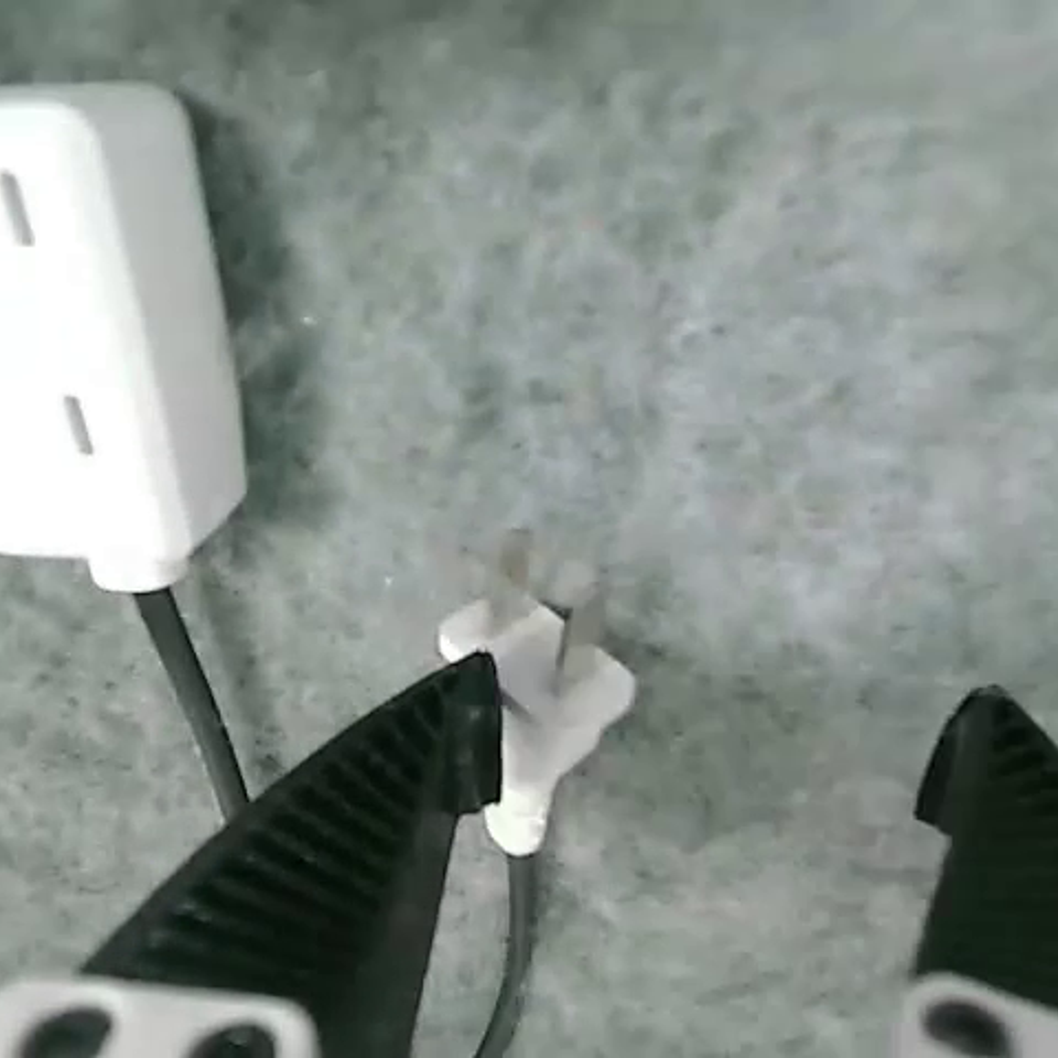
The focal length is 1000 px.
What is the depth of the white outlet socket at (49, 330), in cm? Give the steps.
True size ≈ 5.6 cm
Endpoints: (3, 88), (96, 577)
Size in the image = √((96 − 3)² + (577 − 88)²) = 498 px
Distance from the camera = focal length × true size ÷ size in the image = 1000 × 5.6 ÷ 498 = 11.2 cm
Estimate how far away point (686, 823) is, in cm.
16.0
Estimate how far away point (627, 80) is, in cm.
10.7
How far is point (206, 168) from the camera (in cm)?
11.5
